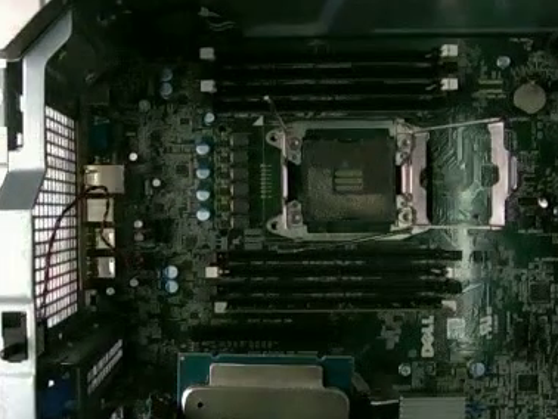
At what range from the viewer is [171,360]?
0.368 m

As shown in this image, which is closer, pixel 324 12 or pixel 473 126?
pixel 324 12

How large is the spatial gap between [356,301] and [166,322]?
0.400ft

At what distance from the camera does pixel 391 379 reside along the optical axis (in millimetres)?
378

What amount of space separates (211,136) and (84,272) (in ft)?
0.378

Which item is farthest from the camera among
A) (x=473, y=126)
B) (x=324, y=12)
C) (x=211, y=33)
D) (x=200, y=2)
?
(x=473, y=126)

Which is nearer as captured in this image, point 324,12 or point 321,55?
point 324,12

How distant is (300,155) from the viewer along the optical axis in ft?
1.223

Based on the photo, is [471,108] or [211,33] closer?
[211,33]

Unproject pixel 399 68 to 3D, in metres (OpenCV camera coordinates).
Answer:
(0.075, -0.089, 0.377)

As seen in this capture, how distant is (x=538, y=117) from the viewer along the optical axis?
385mm

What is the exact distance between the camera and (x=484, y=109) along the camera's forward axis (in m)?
0.383

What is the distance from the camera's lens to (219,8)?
317 millimetres

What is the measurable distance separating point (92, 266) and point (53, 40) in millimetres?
156

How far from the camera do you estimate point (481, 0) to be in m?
0.322

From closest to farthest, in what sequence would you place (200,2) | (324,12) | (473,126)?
(200,2) < (324,12) < (473,126)

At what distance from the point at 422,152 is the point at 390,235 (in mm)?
55

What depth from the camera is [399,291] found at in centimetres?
37.6

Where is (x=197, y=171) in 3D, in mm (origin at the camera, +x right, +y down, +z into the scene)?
(-51, -23, 362)

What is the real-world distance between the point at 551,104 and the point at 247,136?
19.4 centimetres

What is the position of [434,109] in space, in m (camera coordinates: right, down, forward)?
(0.098, -0.063, 0.379)

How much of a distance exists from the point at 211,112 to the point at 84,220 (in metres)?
0.103

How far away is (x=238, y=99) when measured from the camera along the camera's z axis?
1.216 ft
